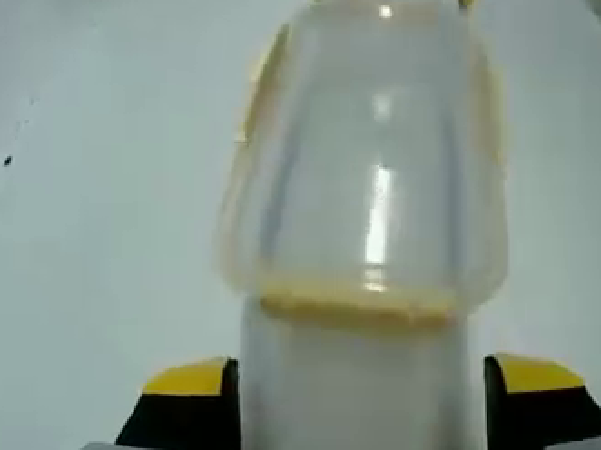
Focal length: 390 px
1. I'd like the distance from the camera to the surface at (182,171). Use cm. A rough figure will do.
Roughly 25 centimetres
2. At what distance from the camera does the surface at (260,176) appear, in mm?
Roughly 237 millimetres
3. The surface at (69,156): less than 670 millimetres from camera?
Yes
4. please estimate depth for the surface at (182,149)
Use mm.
Roughly 257 millimetres
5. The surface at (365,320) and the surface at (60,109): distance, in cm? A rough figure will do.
Roughly 32 centimetres
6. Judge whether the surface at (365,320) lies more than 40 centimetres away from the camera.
No
